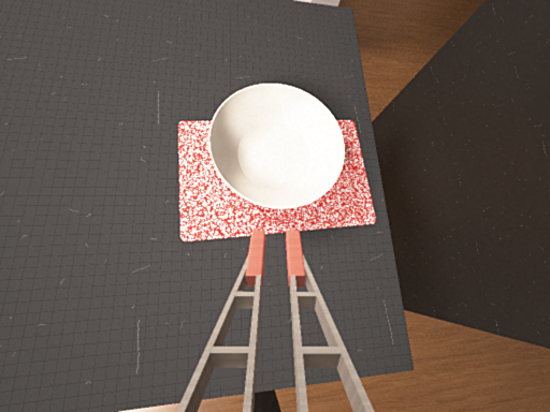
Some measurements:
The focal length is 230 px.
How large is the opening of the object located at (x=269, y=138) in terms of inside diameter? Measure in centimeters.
20.8 centimetres
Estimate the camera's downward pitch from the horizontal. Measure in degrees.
73°
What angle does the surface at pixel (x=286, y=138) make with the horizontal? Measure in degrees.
0°
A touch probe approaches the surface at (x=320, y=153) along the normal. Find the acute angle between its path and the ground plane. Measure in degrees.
59°
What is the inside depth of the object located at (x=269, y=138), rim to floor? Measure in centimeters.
4.6 centimetres
